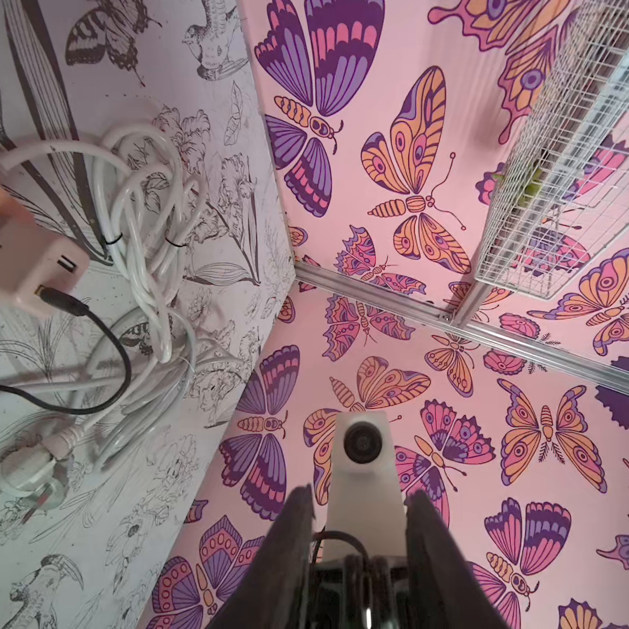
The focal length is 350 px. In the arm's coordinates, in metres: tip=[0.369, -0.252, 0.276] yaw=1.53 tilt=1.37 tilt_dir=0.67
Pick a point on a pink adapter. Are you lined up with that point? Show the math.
Pink adapter: at (23, 274)
Spot straight below the gripper: left of the picture
Gap right in the picture ≈ 0.034 m
Gap up in the picture ≈ -0.062 m
Picture right, in the arm's axes = (cos(yaw), sin(yaw)) = (cos(1.53), sin(1.53)) = (0.041, 0.999)
Picture up, in the arm's axes = (-sin(yaw), cos(yaw)) = (-0.999, 0.041)
Move = gap right × picture right + gap up × picture up = 0.034 × (0.041, 0.999) + (-0.062) × (-0.999, 0.041) = (0.063, 0.031) m
Goal = tip + move = (0.369, -0.252) + (0.063, 0.031) = (0.432, -0.221) m
Distance to move = √(0.063² + 0.031²) = 0.070 m
Lined up (within 0.02 m)? 0.070 ≥ 0.02, so no
